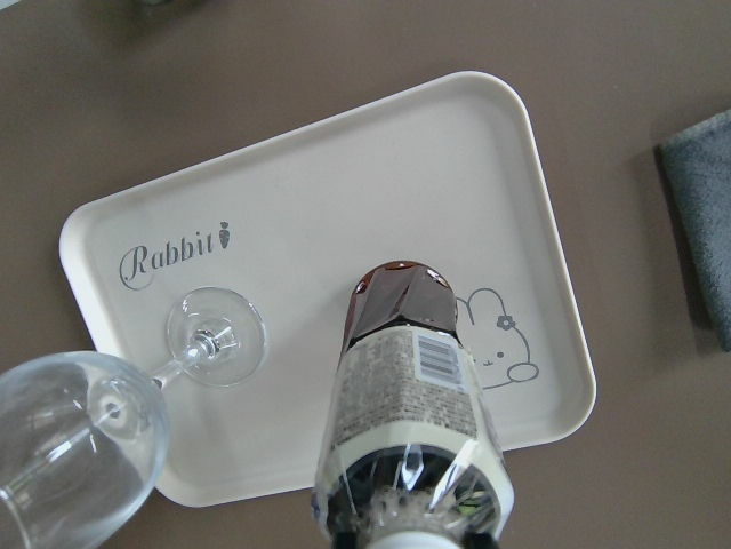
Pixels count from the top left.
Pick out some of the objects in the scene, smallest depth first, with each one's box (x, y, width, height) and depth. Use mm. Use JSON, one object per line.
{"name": "clear wine glass", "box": [0, 288, 267, 261], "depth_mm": 186}
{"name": "gray cloth", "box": [659, 110, 72, 241], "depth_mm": 274}
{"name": "white tray", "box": [61, 72, 534, 434], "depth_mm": 309}

